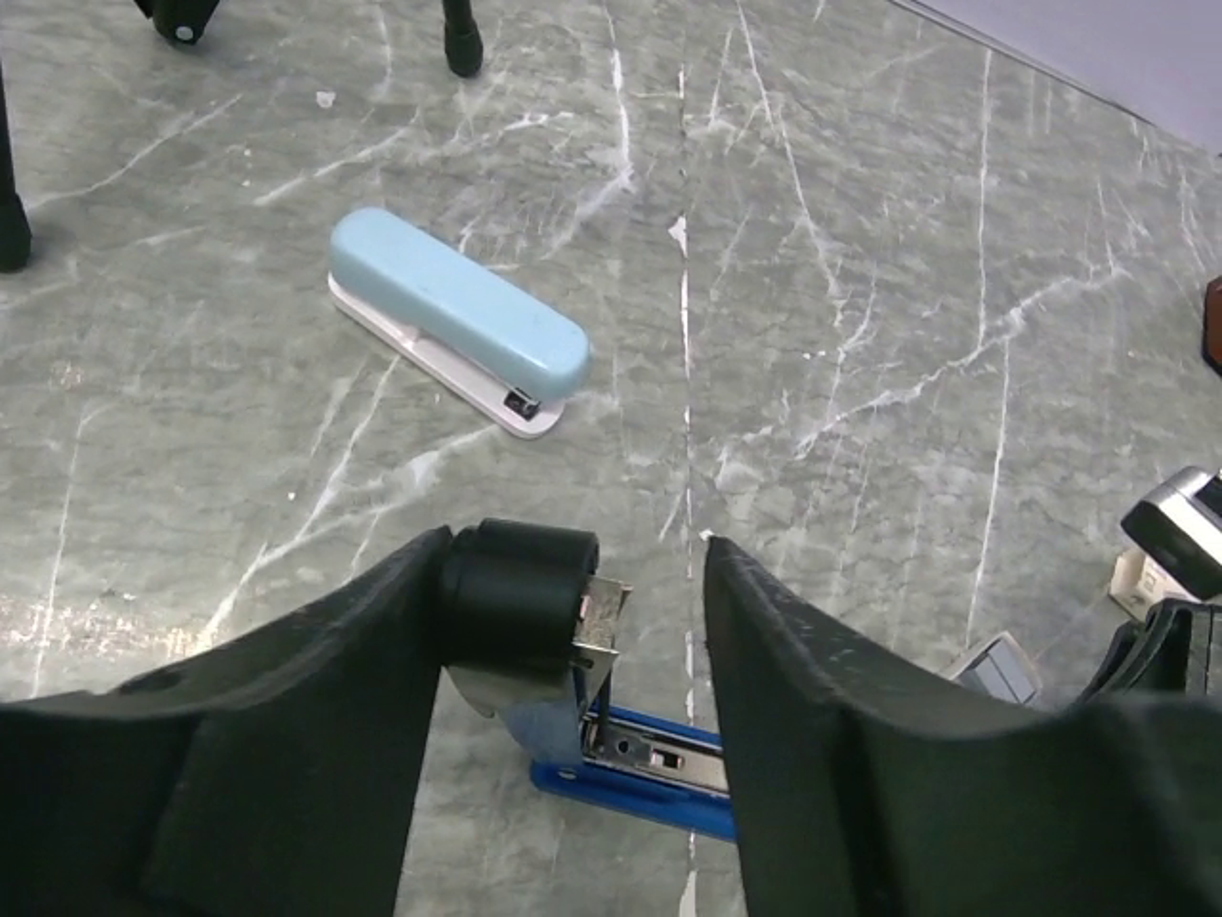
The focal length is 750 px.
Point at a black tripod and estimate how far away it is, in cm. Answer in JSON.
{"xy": [464, 48], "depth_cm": 35.3}
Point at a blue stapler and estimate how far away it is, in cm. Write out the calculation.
Position in the image: (482, 335)
Endpoints: (333, 237), (569, 395)
Apparent span = sqrt((569 - 333)^2 + (395 - 237)^2) = 284 px
True span ≈ 10.2 cm
Distance = focal length * true span / apparent span = 750 * 10.2 / 284 = 26.9 cm
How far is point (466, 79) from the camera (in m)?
0.369
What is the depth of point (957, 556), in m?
0.367
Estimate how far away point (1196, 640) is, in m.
0.230
